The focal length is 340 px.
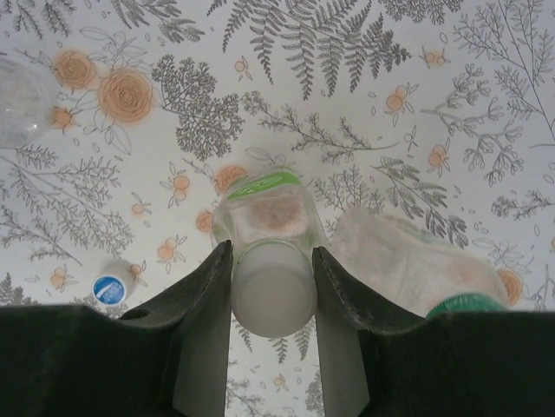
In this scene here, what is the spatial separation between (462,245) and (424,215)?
0.046 meters

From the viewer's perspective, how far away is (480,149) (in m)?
0.282

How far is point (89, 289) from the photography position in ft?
0.950

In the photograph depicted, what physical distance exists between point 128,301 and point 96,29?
215 millimetres

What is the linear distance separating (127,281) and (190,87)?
0.165m

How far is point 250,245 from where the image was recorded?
14.7 cm

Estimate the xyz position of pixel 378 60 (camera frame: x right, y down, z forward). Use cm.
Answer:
(7.8, -11.5, 26.6)

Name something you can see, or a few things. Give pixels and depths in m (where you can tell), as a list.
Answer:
- green-tinted bottle [408, 252]: 0.170 m
- green cap [460, 304]
- green label [265, 184]
- white cap [273, 296]: 0.129 m
- clear bottle [17, 99]

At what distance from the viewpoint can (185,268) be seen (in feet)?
0.950

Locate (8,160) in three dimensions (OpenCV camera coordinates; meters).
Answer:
(-0.215, -0.037, 0.268)

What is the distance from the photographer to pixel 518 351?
3.2cm

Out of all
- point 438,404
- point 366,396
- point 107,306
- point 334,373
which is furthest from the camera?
point 107,306

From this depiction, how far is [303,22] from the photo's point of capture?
25.9 cm

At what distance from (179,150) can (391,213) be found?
0.183 meters

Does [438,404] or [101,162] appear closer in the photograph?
[438,404]

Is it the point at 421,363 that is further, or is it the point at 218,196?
the point at 218,196

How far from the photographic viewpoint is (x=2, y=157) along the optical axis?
0.267m

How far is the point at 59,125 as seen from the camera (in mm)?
265
